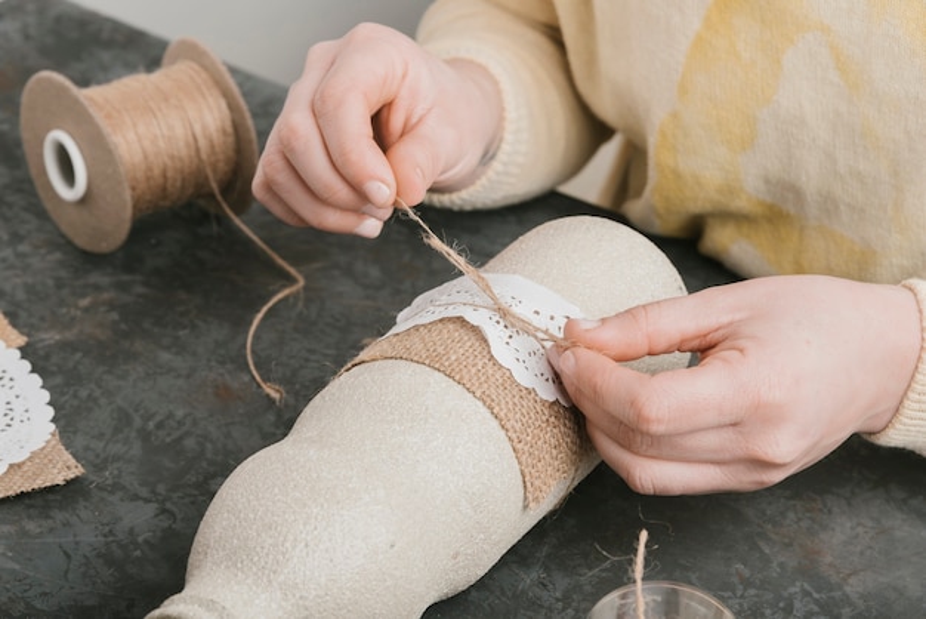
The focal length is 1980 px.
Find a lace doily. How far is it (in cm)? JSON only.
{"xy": [497, 329], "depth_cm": 72.9}
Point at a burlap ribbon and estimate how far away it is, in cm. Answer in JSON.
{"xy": [502, 396], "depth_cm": 70.7}
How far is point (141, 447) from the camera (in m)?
0.780
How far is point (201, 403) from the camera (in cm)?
80.5
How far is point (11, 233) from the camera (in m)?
0.916
